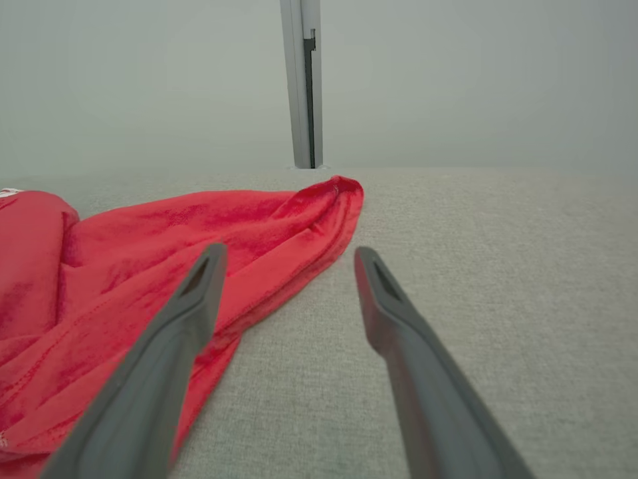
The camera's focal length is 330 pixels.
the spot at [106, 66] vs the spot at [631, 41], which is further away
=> spot at [106, 66]
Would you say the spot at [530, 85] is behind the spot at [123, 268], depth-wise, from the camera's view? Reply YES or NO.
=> YES.
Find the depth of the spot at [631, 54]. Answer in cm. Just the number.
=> 52.2
